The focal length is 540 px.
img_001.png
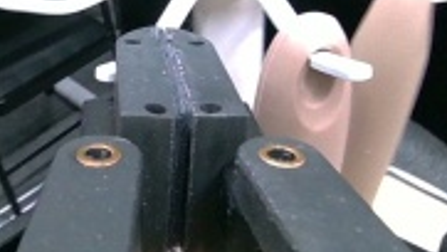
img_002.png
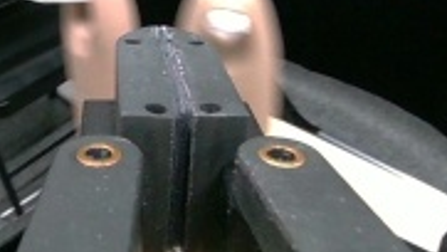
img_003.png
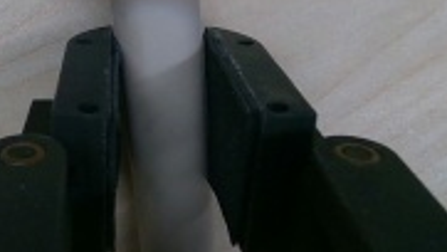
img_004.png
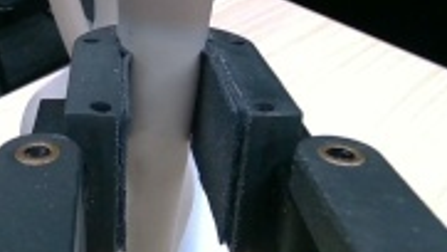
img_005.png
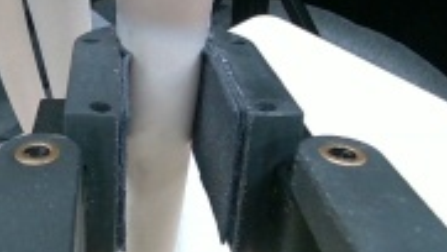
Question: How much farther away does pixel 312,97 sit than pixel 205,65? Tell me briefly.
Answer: 45.7 cm farther.

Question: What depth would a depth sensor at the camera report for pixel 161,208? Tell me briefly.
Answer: About 12.2 cm from the camera.

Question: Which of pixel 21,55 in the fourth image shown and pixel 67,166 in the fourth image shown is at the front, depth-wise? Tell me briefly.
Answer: Pixel 67,166 in the fourth image shown, it seems.

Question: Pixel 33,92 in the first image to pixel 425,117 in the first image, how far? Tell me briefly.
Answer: Approximately 102.6 cm.

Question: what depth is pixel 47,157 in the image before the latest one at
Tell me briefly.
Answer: Looks like 7.2 cm.

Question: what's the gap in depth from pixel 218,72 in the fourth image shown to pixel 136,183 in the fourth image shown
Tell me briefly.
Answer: My estimate is 2.1 cm.

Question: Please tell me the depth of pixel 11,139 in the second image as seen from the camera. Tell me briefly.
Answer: Looks like 165.7 cm.

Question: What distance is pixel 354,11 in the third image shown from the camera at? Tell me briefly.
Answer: 11.9 cm from the camera.

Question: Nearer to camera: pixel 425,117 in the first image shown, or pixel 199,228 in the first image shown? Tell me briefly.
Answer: That would be pixel 199,228 in the first image shown.

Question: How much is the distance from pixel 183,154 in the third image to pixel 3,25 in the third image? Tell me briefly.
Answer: That's roughly 4.7 cm.

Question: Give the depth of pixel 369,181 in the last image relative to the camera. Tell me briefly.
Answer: Estimated at 7.5 cm.

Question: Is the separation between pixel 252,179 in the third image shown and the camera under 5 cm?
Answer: no

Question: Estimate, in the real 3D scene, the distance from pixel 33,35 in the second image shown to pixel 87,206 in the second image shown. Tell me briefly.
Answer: Approximately 132.1 cm.

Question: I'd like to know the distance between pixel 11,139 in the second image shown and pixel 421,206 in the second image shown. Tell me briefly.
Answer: Around 136.0 cm.

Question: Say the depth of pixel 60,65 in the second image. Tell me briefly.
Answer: Close to 122.4 cm.

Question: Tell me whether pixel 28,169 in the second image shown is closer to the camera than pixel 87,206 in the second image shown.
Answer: no

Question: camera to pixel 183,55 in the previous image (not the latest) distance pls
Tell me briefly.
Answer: Close to 9.7 cm.

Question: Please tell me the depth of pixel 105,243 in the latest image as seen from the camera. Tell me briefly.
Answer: The depth is 8.6 cm.

